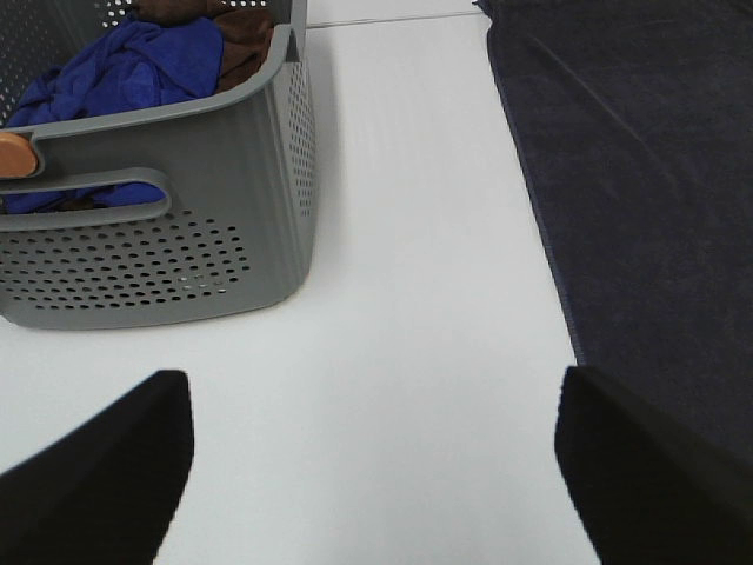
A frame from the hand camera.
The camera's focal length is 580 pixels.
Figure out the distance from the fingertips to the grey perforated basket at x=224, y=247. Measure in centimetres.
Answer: roughly 27.0 centimetres
